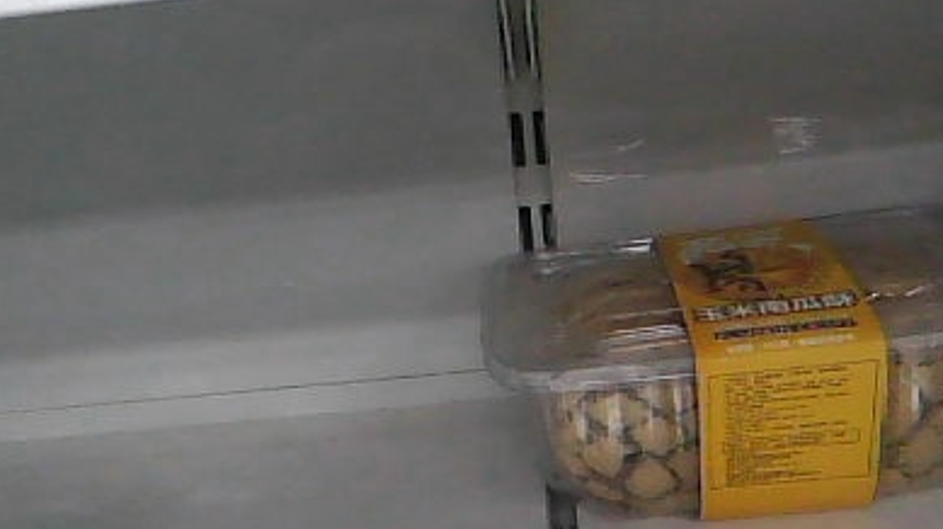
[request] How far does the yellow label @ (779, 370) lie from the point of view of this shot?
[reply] 18.6 inches
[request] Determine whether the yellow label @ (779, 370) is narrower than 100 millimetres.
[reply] yes
